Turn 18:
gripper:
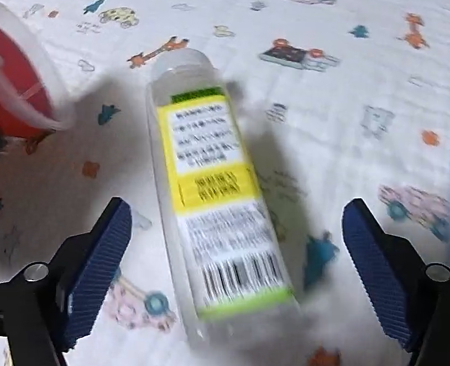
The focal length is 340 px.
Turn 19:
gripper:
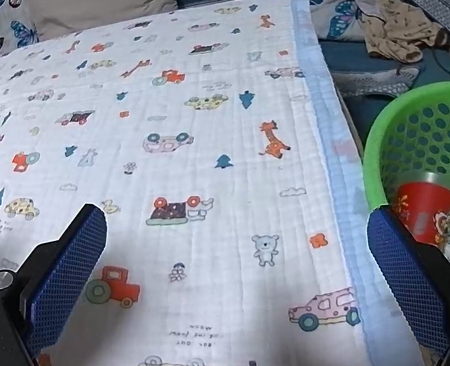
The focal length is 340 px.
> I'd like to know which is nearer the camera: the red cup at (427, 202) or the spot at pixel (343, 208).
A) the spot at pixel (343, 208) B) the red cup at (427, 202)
A
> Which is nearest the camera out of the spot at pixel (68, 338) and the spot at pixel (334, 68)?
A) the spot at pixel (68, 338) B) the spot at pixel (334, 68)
A
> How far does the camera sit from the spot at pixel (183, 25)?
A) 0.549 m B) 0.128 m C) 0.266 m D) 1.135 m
A
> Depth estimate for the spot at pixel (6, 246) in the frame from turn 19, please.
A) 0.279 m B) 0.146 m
A
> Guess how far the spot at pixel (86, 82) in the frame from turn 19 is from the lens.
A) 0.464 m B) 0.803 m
A
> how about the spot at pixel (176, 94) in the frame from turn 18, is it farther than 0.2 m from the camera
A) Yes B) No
B
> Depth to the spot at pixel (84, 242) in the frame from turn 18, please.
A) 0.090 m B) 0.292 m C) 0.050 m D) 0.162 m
A
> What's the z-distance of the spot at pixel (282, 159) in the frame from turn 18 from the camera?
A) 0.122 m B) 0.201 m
B
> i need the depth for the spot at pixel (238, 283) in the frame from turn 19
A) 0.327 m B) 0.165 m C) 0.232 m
C
